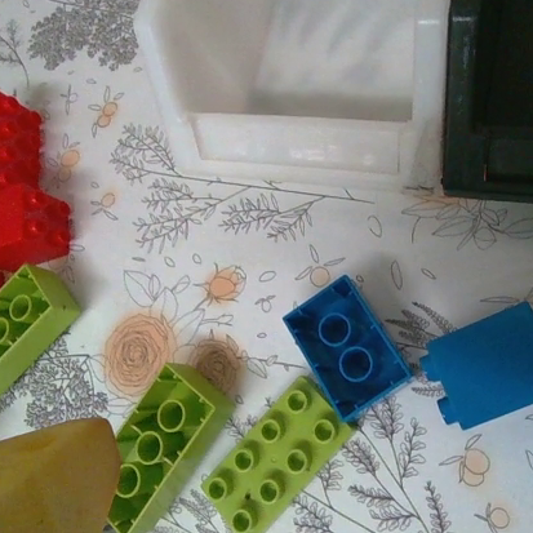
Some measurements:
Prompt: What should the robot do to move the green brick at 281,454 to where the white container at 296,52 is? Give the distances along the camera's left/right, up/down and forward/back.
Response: Right 0.1 centimeters, then up 18.7 centimeters, then forward 6.2 centimeters.

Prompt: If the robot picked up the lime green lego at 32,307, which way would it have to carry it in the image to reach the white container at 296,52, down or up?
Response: Up.

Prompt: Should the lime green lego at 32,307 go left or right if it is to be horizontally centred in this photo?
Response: Right.

